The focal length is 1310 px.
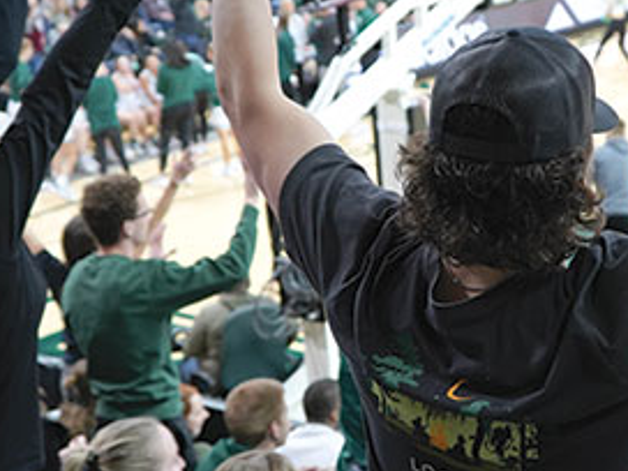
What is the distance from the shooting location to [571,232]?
134 centimetres

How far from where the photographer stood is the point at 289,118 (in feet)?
5.55

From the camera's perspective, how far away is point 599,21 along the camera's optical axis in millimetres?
21238

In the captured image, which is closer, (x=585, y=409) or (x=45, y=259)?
(x=585, y=409)

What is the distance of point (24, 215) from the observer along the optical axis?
264cm

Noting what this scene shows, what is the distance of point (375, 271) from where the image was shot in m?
1.51

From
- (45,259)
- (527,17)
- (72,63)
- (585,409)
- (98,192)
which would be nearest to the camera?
(585,409)

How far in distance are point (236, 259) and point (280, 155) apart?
2.62 meters

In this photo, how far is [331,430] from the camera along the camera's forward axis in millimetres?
5023

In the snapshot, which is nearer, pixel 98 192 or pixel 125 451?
pixel 125 451

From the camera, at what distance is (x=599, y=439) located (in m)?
1.33

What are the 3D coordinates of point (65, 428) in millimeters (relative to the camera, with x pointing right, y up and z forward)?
(-969, -756, 5214)

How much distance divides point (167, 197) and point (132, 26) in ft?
41.5

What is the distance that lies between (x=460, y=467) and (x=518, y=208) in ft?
0.96

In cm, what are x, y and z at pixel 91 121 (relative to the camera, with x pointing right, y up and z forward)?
(-235, 121, 1405)

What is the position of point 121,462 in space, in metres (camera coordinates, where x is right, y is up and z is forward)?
(-0.53, -0.63, 3.65)

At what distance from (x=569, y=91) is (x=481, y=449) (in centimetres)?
39

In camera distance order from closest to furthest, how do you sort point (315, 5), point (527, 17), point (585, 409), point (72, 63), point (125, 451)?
point (585, 409), point (72, 63), point (125, 451), point (315, 5), point (527, 17)

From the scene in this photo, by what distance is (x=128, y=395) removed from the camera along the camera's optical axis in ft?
15.9

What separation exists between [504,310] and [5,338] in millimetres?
1548

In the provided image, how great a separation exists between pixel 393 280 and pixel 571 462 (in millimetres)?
298

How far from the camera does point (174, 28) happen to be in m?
17.1

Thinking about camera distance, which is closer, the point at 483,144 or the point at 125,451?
the point at 483,144
